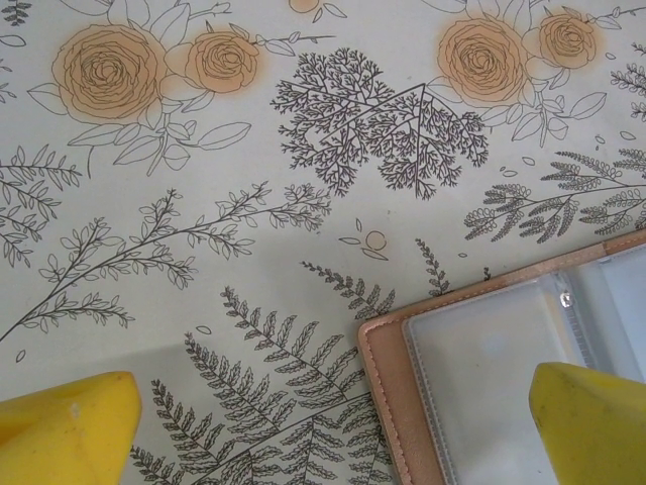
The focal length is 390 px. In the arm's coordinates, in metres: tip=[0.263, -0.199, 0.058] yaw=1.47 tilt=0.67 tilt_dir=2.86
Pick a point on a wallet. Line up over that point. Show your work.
Wallet: at (451, 359)
Going straight down, the gripper lands at: (315, 368)
Gap right in the picture ≈ 0.046 m
Gap up in the picture ≈ 0.003 m
Picture right, in the arm's axes = (cos(yaw), sin(yaw)) = (cos(1.47), sin(1.47)) = (0.101, 0.995)
Picture up, in the arm's axes = (-sin(yaw), cos(yaw)) = (-0.995, 0.101)
Move = gap right · picture right + gap up · picture up = 0.046 · (0.101, 0.995) + 0.003 · (-0.995, 0.101) = (0.002, 0.046) m
Target = tip + move = (0.263, -0.199) + (0.002, 0.046) = (0.265, -0.153) m
Distance to move = √(0.002² + 0.046²) = 0.046 m
Lined up before moving (within 0.02 m)? 0.046 ≥ 0.02, so no
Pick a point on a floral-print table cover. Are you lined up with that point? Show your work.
Floral-print table cover: at (238, 179)
Going straight down, the gripper lands at: (315, 368)
Gap right in the picture ≈ -0.028 m
Gap up in the picture ≈ 0.068 m
Picture right, in the arm's axes = (cos(yaw), sin(yaw)) = (cos(1.47), sin(1.47)) = (0.101, 0.995)
Picture up, in the arm's axes = (-sin(yaw), cos(yaw)) = (-0.995, 0.101)
Move = gap right · picture right + gap up · picture up = -0.028 · (0.101, 0.995) + 0.068 · (-0.995, 0.101) = (-0.070, -0.021) m
Target = tip + move = (0.263, -0.199) + (-0.070, -0.021) = (0.193, -0.220) m
Distance to move = √((-0.070)² + (-0.021)²) = 0.073 m
Lined up (within 0.02 m)? 0.073 ≥ 0.02, so no
